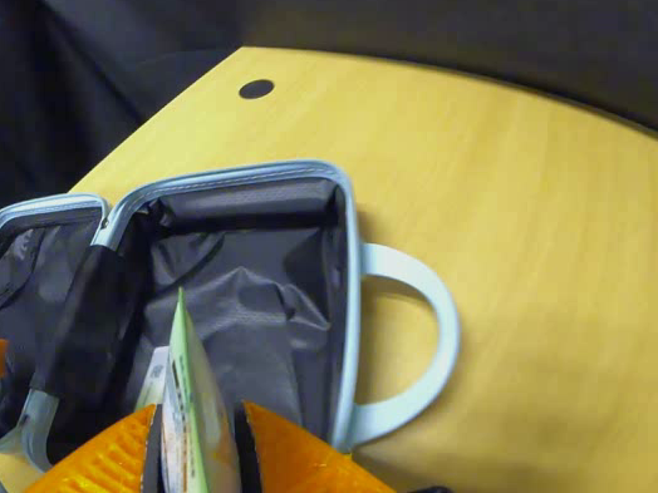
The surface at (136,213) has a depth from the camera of 357 mm.
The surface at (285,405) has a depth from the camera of 281 mm.
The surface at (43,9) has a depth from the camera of 581 mm.
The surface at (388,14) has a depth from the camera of 454 mm.
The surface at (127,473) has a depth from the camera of 81 mm.
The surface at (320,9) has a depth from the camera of 484 mm.
